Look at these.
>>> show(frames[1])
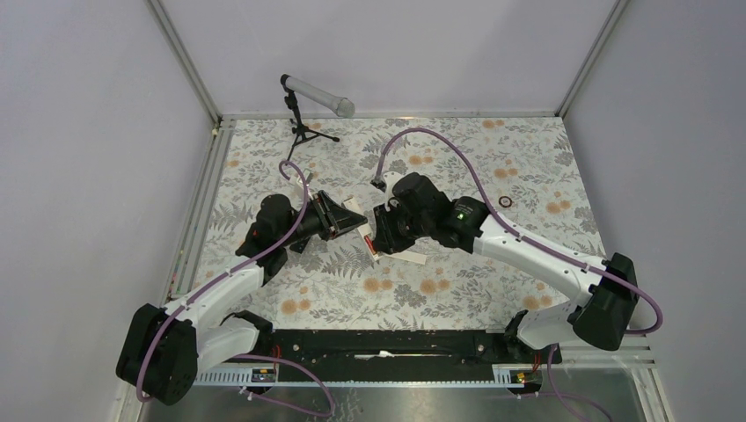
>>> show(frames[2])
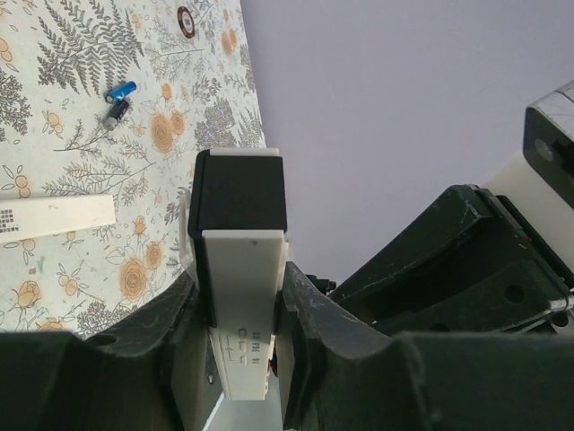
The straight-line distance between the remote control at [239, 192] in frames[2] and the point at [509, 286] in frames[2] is 0.13 m.
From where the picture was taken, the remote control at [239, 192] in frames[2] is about 0.09 m away.
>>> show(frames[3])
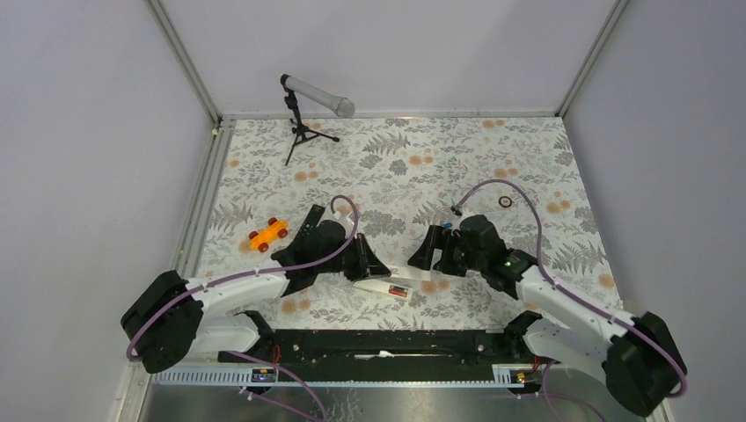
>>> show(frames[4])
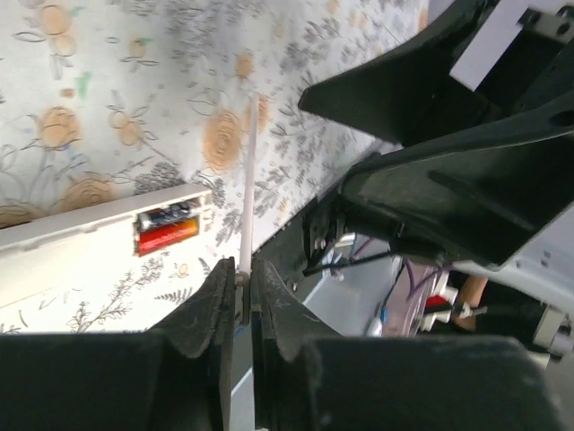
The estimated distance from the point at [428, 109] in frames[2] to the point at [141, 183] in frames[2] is 0.56 m.
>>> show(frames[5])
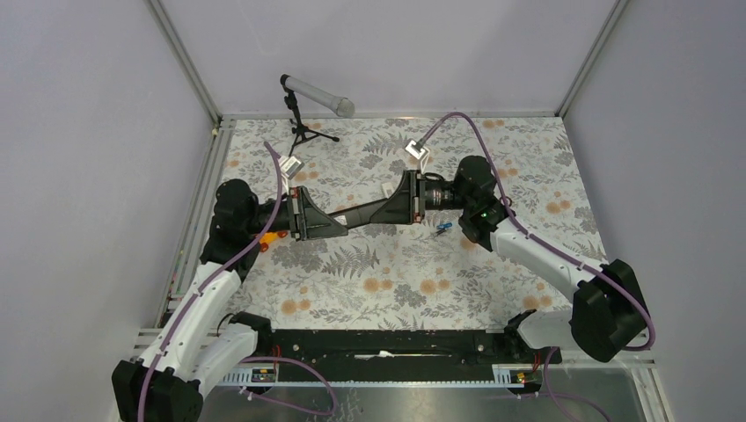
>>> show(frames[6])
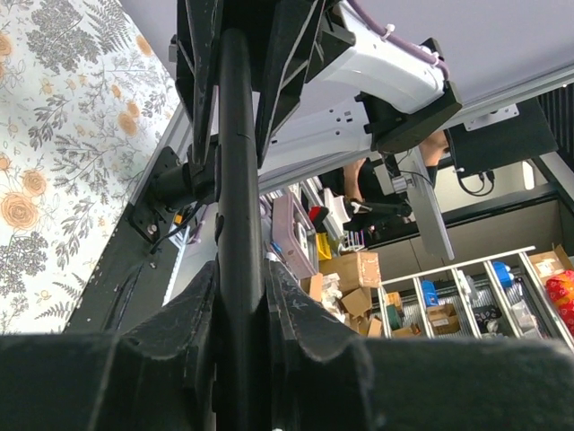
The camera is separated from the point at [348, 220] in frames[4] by 0.46 m.
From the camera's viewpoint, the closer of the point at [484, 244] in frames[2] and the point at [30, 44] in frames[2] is the point at [484, 244] in frames[2].
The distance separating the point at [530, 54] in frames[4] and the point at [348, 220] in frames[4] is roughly 0.27 m.
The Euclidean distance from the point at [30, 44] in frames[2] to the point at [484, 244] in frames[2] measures 0.33 m.
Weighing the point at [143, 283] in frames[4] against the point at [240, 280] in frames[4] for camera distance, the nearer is the point at [240, 280] in frames[4].
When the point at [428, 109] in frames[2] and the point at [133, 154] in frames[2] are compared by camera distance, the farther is the point at [428, 109] in frames[2].
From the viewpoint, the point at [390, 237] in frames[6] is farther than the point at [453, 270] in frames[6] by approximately 1.03 m.
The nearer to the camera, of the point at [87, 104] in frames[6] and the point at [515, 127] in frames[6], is the point at [87, 104] in frames[6].
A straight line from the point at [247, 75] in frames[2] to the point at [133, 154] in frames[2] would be 0.40 m long.
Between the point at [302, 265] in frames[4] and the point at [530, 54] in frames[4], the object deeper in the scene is the point at [302, 265] in frames[4].
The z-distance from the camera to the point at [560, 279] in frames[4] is 0.41 m.
